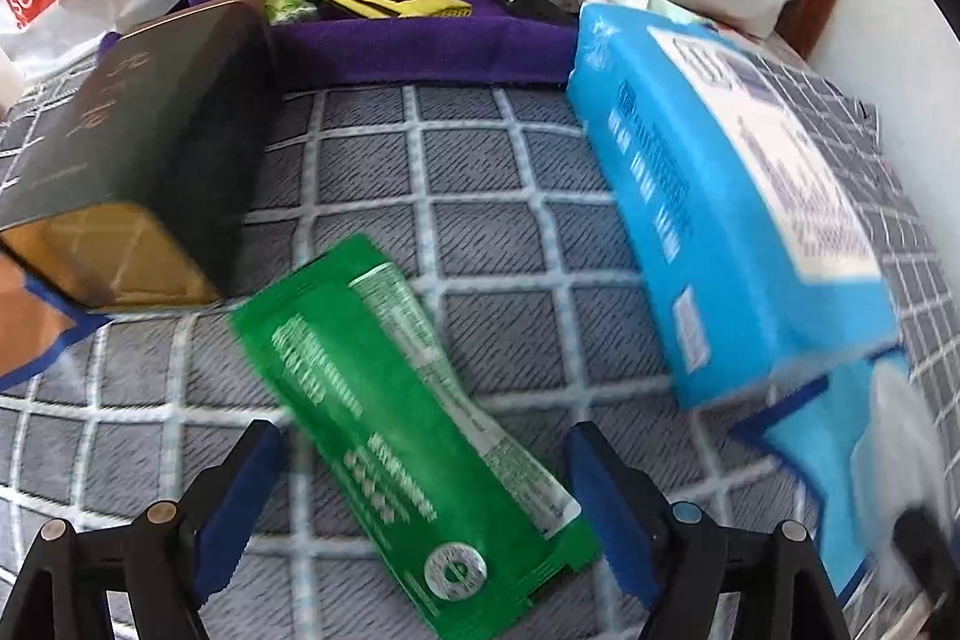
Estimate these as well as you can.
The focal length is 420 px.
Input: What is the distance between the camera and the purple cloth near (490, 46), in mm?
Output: approx. 158 mm
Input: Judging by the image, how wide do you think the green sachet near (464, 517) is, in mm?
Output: approx. 43 mm
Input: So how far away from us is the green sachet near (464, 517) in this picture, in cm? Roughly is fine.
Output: approx. 10 cm
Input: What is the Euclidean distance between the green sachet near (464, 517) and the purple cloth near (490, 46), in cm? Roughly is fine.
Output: approx. 18 cm
